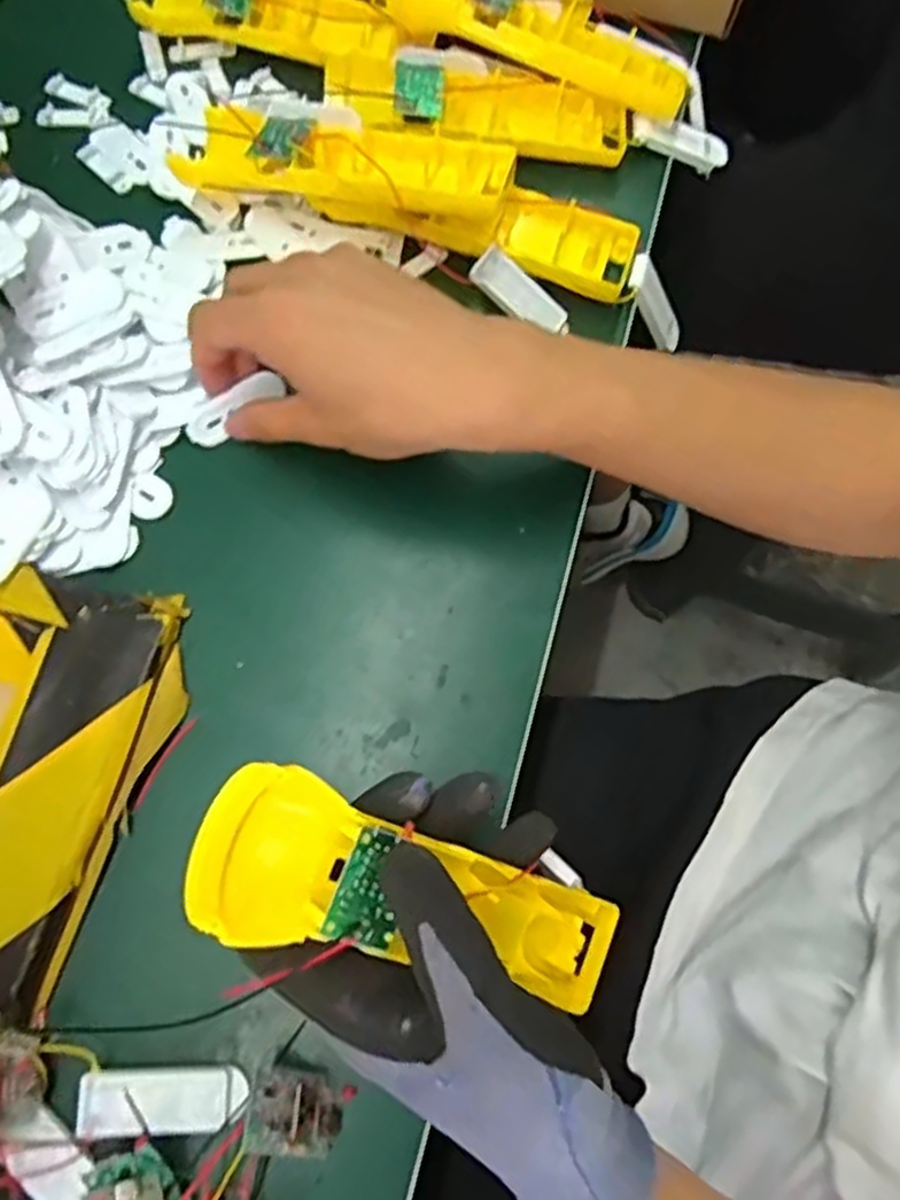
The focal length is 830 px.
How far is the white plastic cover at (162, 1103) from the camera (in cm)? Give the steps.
Opposite edges: (77, 1106), (248, 1097)
Physical size: about 6.2 cm
Size in pixels = sqrt((248 - 77)^2 + (1106 - 1097)^2) = 171 px
Distance from the camera = focal length * physical size / size in pixels = 830 * 6.2 / 171 = 30.1 cm
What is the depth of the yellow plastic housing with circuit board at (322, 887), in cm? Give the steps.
Opposite edges: (196, 835), (602, 971)
Physical size: about 14.6 cm
Size in pixels = sqrt((602 - 196)^2 + (971 - 835)^2) = 428 px
Distance from the camera = focal length * physical size / size in pixels = 830 * 14.6 / 428 = 28.3 cm
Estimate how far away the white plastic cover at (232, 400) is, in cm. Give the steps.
Opposite edges: (191, 442), (278, 376)
Physical size: about 5.1 cm
Size in pixels = sqrt((278 - 191)^2 + (442 - 376)^2) = 109 px
Distance from the camera = focal length * physical size / size in pixels = 830 * 5.1 / 109 = 38.8 cm
